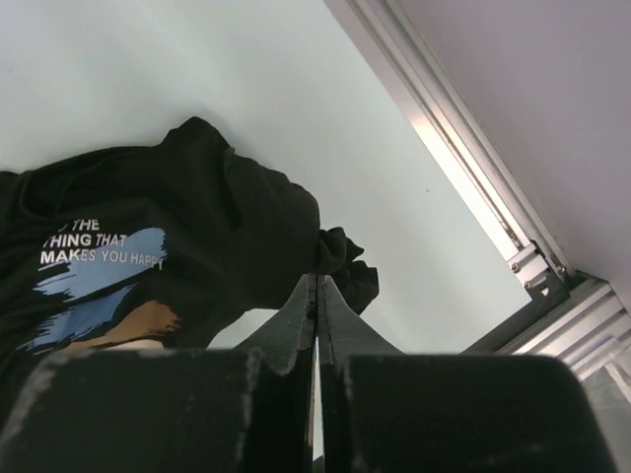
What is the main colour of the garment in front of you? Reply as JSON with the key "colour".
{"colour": "black"}
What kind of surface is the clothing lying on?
A plain, pale flat surface
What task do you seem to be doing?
Handling or folding a garment
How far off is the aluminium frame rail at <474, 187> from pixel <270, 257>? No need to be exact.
263 mm
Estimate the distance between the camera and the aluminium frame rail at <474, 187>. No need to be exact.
466 mm
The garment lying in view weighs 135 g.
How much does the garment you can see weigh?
135 g
